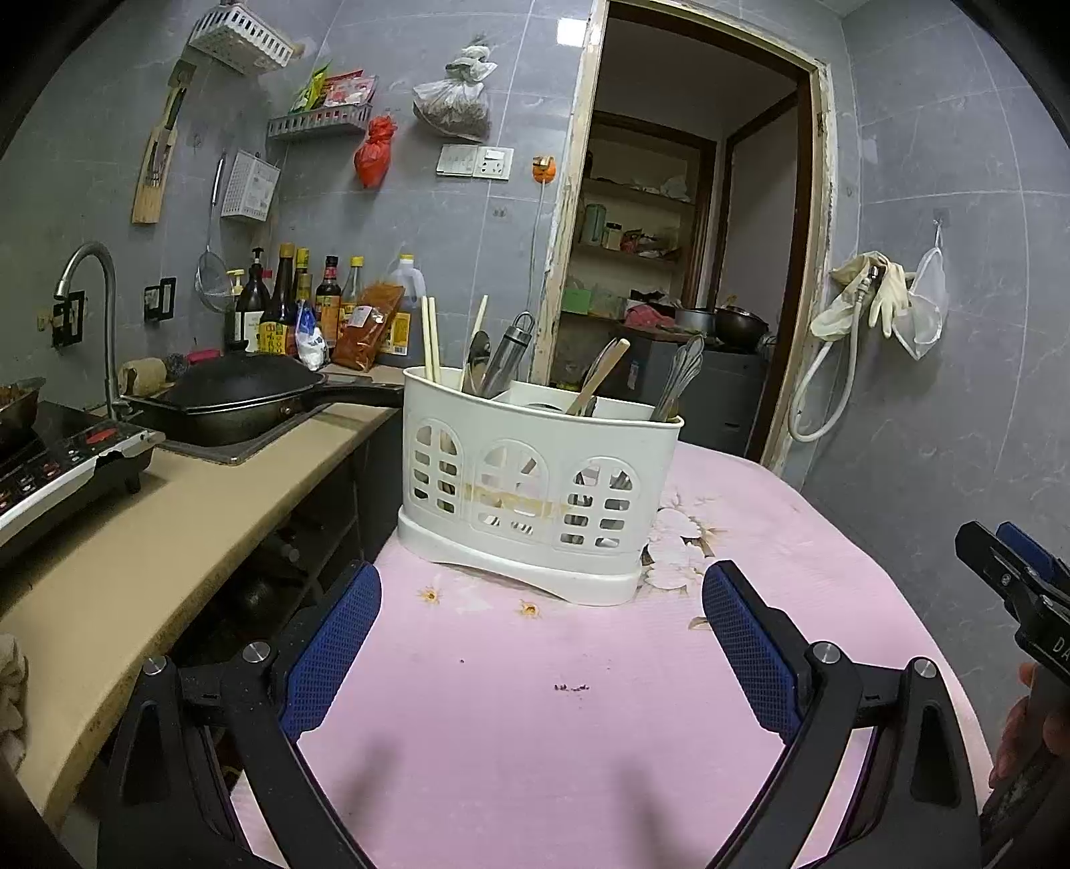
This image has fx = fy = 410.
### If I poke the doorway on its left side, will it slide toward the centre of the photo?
no

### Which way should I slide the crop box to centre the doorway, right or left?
right

